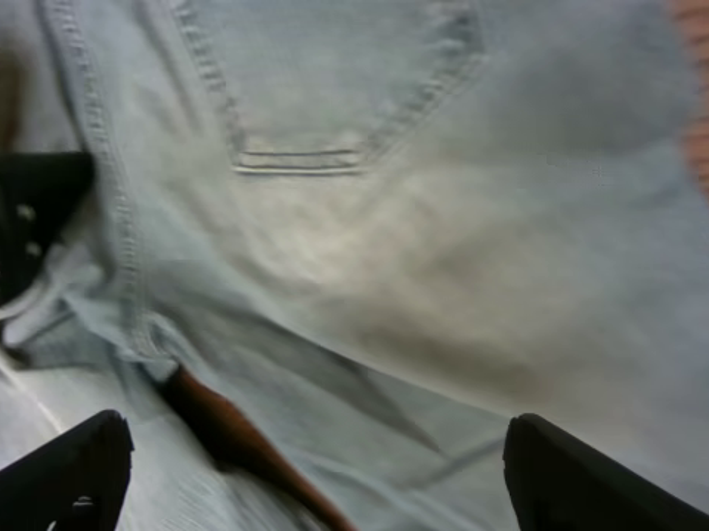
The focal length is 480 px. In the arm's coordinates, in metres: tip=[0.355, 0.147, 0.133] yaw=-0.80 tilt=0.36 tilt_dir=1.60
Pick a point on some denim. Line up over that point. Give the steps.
Denim: pixel (395, 233)
Where the gripper would land: (397, 284)
Gap right in the picture ~ -0.002 m
Gap up in the picture ~ 0.024 m
Picture right, in the arm's axes = (cos(yaw), sin(yaw)) = (cos(-0.80), sin(-0.80)) = (0.697, -0.717)
Picture up, in the arm's axes = (-sin(yaw), cos(yaw)) = (0.717, 0.697)
Move = gap right * picture right + gap up * picture up = -0.002 * (0.697, -0.717) + 0.024 * (0.717, 0.697) = (0.016, 0.018) m
Goal = tip + move = (0.355, 0.147) + (0.016, 0.018) = (0.371, 0.165) m
Length of the move = sqrt(0.016**2 + 0.018**2) = 0.024 m
Lined up already (within 0.02 m)? 0.024 >= 0.02, so no
